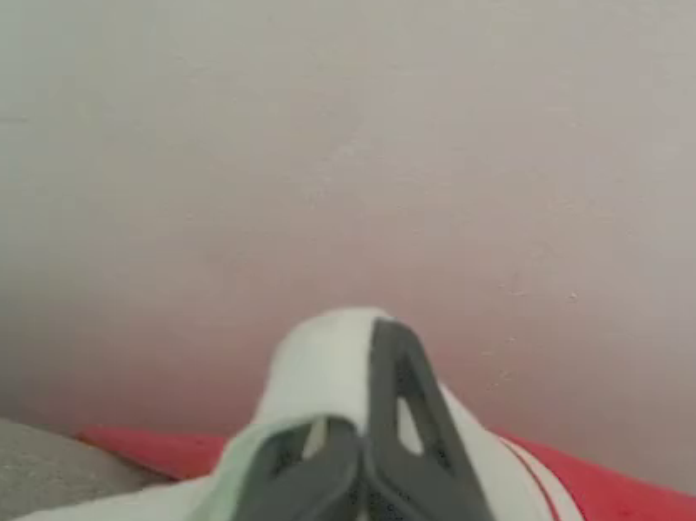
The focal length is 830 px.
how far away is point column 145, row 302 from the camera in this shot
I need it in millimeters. 302
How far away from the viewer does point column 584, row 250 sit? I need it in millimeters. 261
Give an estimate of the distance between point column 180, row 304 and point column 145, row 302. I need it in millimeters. 12
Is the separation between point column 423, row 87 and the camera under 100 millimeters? No
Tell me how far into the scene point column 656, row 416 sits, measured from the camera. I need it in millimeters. 336
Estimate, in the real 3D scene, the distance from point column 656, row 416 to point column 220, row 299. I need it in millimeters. 182
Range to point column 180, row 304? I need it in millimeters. 302
